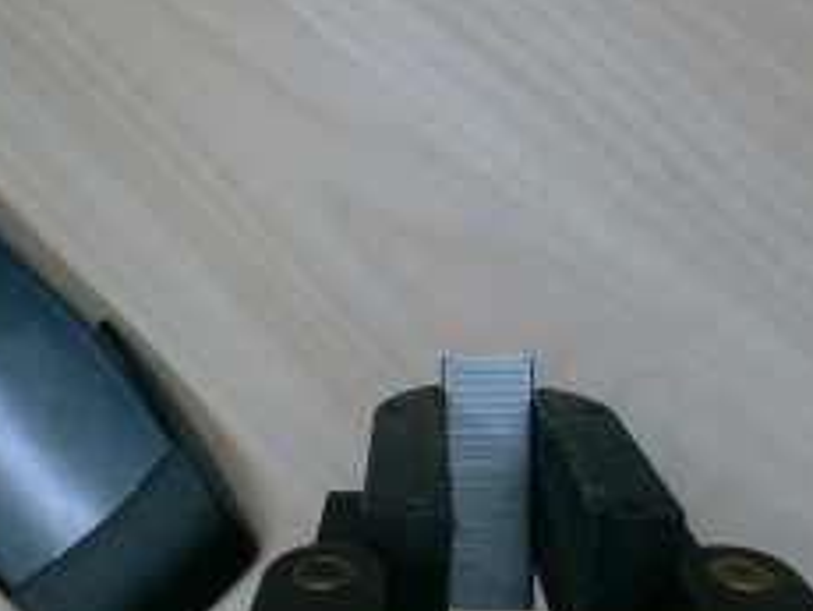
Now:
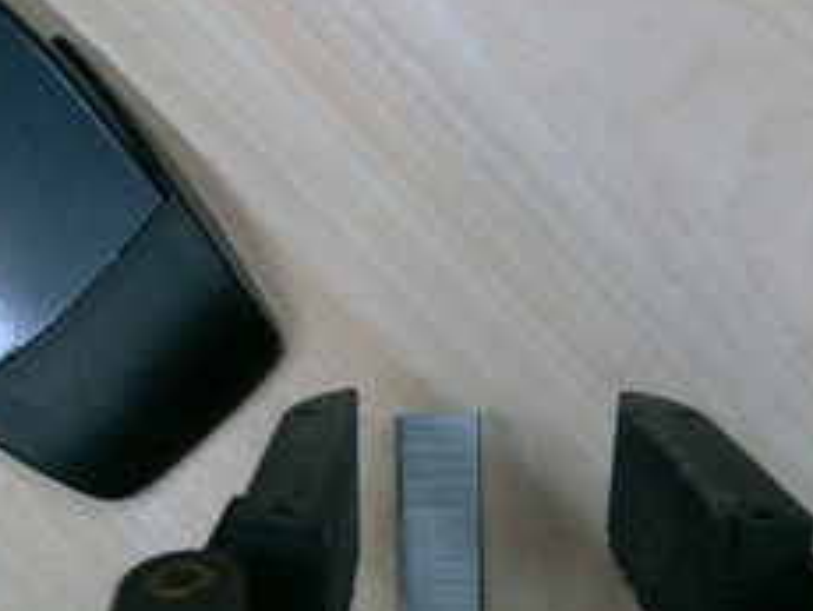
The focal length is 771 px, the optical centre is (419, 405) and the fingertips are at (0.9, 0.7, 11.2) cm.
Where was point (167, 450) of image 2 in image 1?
out of view
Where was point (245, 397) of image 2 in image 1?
[228, 588]
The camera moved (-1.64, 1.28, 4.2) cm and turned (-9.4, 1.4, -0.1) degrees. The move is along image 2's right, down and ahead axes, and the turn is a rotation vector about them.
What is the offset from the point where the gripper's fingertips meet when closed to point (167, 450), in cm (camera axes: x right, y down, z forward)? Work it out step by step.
Match in image 1: out of view, so can't triangulate
Estimated depth ≈ 12.0 cm
Right of the camera = (x − centre x) × depth ÷ focal length = (167 − 419) × 12.0 ÷ 771 = -3.9 cm
Down from the camera = (y − centre y) × depth ÷ focal length = (450 − 405) × 12.0 ÷ 771 = 0.7 cm
Offset = (right, down, depth) − fingertips = (-3.9, 0.7, 12.0) − (0.9, 0.7, 11.2) = (-4.8, 0.0, 0.8) cm
Would closing now pinch that exact spot? maybe
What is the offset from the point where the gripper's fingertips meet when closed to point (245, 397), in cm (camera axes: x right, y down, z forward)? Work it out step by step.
Match in image 1: (228, 588)
Lens distortion: small
Corrected for the turn = (228, 588) rotated by (9.4, -1.4, 0.1) degrees = (213, 459)
Shift in y = 459 − 397 = 62 px
Pixels from centre = 459 − 405 = 54 px
Depth = (focal length × move down − pixels from centre × move ahead) ÷ shift = (771 × 1.28 − 54 × 4.2) ÷ 62 = (986.88 − 226.8) ÷ 62 = 760.08 ÷ 62 = 12.3 cm
Right of the camera = (x − centre x) × depth ÷ focal length = (245 − 419) × 12.3 ÷ 771 = -2.8 cm
Down from the camera = (y − centre y) × depth ÷ focal length = (397 − 405) × 12.3 ÷ 771 = -0.1 cm
Offset = (right, down, depth) − fingertips = (-2.8, -0.1, 12.3) − (0.9, 0.7, 11.2) = (-3.7, -0.8, 1.1) cm
Would closing now pinch that exact spot? maybe
